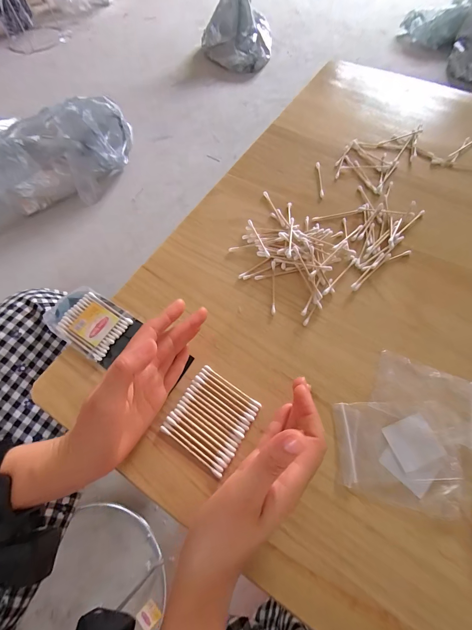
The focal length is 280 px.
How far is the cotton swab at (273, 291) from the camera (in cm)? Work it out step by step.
Edges: (273, 260), (273, 315)
Real size ≈ 6.3 cm
Size in pixels = 315 - 260 = 55 px
Depth = focal length · real size / size in pixels = 280 · 6.3 / 55 = 32.1 cm
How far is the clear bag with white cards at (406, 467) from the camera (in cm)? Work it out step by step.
Edges: (336, 441), (462, 472)
Real size ≈ 11.6 cm
Size in pixels = √((462 - 336)² + (472 - 441)²) = 130 px
Depth = focal length · real size / size in pixels = 280 · 11.6 / 130 = 25.0 cm
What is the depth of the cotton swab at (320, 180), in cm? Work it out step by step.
Edges: (317, 161), (322, 199)
Real size ≈ 5.3 cm
Size in pixels = √((322 - 317)² + (199 - 161)²) = 38 px
Depth = focal length · real size / size in pixels = 280 · 5.3 / 38 = 39.1 cm
